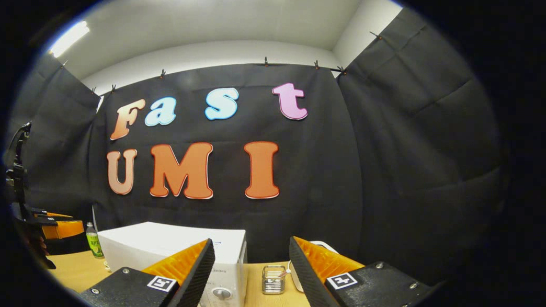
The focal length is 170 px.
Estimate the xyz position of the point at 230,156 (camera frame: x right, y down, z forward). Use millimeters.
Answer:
(-195, 13, 750)

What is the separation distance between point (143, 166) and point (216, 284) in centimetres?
76.7

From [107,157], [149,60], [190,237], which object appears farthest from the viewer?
[149,60]

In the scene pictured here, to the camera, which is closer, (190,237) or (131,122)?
(190,237)

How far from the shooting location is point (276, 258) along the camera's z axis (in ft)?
2.10

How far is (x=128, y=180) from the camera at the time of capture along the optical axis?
2.112 feet

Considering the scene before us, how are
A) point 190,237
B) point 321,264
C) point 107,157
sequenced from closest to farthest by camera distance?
point 321,264, point 190,237, point 107,157

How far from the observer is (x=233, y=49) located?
65.00 inches

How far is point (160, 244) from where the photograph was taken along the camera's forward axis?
0.941 ft

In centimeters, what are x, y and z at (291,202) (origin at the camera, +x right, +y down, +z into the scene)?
(8.9, 24.8, 72.8)

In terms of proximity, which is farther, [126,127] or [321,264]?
[126,127]

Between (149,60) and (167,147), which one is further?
(149,60)

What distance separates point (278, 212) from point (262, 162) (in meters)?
0.27

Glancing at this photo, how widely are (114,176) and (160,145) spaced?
0.39 meters

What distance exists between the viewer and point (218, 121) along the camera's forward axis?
0.80m

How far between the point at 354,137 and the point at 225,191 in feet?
2.48

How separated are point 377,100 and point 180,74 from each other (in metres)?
1.22

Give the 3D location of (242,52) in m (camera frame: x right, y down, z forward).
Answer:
(-0.312, -1.410, 1.657)

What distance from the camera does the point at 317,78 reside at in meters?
0.99

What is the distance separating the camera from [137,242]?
10.12 inches

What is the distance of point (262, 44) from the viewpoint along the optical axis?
175.8 centimetres

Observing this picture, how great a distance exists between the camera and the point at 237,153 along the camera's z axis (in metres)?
0.76

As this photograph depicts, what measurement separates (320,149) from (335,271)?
2.549ft
